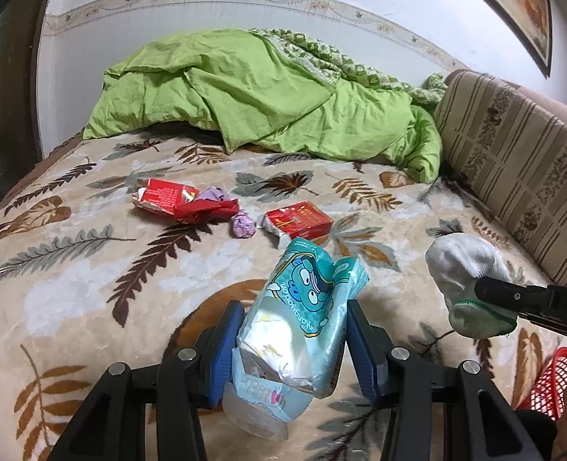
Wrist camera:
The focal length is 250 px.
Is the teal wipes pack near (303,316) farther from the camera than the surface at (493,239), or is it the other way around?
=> The surface at (493,239).
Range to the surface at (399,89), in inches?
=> Estimated at 27.7 inches.
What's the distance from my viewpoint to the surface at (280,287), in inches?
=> Roughly 4.2 inches.
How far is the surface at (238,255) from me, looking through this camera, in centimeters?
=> Roughly 27.6 centimeters.
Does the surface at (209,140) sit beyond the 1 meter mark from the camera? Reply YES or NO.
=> NO
